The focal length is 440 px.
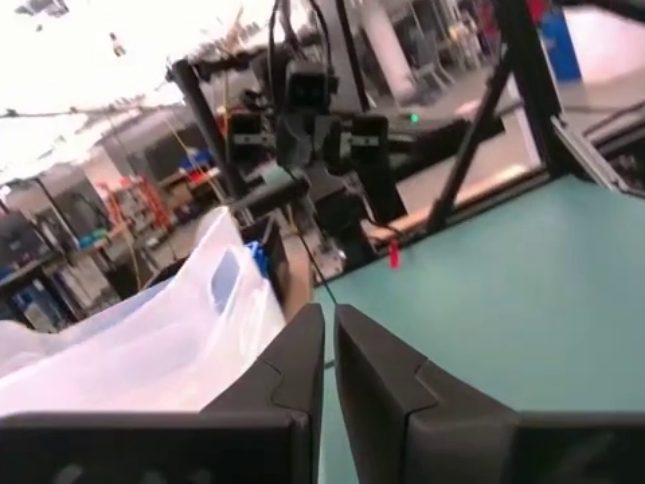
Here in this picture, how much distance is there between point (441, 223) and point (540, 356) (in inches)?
14.41

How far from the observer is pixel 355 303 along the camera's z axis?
0.676m

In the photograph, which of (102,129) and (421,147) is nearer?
(421,147)

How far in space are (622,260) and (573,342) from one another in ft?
0.450

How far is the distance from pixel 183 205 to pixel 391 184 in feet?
13.643

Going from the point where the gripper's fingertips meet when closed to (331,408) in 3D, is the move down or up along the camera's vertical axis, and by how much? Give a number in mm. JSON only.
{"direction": "down", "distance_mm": 165}

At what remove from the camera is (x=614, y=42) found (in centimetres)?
389.9

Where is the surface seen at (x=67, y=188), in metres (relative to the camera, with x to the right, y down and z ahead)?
(-2.720, -0.568, 4.434)

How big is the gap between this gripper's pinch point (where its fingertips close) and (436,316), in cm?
46.9

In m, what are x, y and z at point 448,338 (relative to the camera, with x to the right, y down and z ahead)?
(0.141, 0.109, 0.504)

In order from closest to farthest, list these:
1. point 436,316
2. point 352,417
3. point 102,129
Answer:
point 352,417 < point 436,316 < point 102,129

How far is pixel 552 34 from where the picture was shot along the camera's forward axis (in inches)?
162.22

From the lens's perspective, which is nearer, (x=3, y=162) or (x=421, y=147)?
(x=421, y=147)

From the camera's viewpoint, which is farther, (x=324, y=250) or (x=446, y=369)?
(x=324, y=250)

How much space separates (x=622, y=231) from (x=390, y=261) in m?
0.325

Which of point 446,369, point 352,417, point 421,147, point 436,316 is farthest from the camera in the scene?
point 421,147

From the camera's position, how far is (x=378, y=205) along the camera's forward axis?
1.201 metres

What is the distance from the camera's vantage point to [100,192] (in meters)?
4.591

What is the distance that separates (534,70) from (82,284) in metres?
4.732

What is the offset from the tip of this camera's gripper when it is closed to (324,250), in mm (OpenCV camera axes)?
(1, -4, 689)

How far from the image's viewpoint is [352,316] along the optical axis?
96 millimetres

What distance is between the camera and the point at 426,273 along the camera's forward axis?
660 millimetres

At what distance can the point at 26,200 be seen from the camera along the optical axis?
13.900 ft

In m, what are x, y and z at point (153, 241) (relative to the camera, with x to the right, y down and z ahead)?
(-1.927, -0.007, 4.830)

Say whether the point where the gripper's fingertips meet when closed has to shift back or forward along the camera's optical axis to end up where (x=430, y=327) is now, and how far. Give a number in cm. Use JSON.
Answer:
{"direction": "forward", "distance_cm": 42.8}

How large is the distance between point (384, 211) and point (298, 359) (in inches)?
45.28

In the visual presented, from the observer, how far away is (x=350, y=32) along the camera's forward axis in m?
0.989
